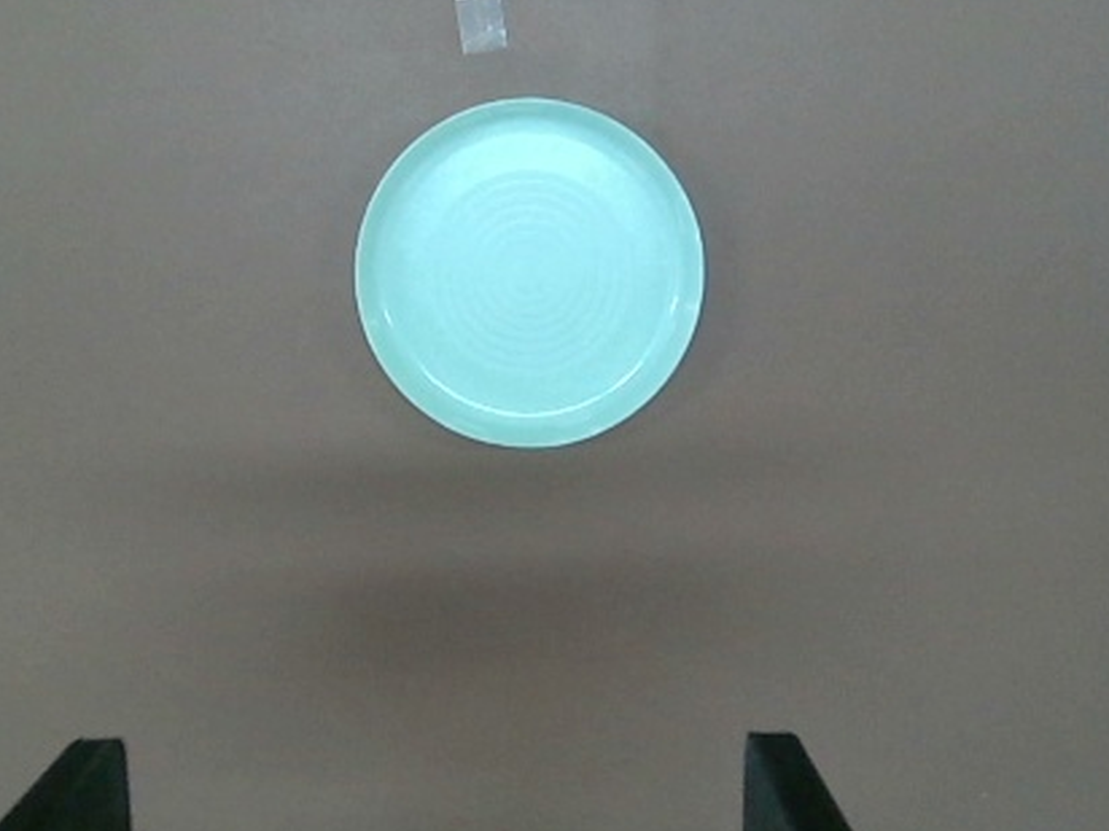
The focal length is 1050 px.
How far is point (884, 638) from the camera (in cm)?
59.1
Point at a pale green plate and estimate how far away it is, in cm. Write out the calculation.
Location: (528, 243)
Edge pixels: (356, 272), (701, 272)
Apparent span = 701 − 356 = 345 px
Real span ≈ 18.4 cm
Distance = focal length × real span ÷ apparent span = 1050 × 18.4 ÷ 345 = 56.0 cm
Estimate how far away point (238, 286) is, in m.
0.569
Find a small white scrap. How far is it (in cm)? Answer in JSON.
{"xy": [480, 9], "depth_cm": 54.7}
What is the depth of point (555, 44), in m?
0.549
